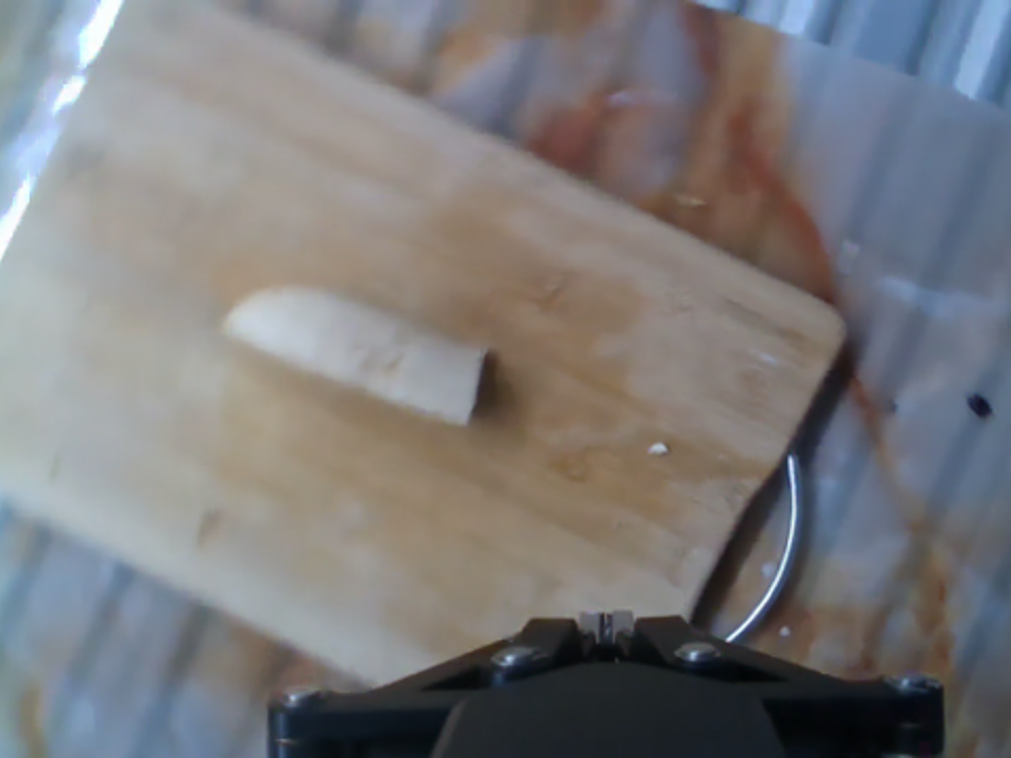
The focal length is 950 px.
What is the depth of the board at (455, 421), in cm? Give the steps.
Real span ≈ 32.4 cm
Endpoints: (29, 210), (717, 552)
Span in pixels = √((717 − 29)² + (552 − 210)²) = 768 px
Depth = focal length × real span ÷ span in pixels = 950 × 32.4 ÷ 768 = 40.1 cm
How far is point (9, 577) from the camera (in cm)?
42.3
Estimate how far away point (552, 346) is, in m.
0.403
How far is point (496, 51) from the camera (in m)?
0.416
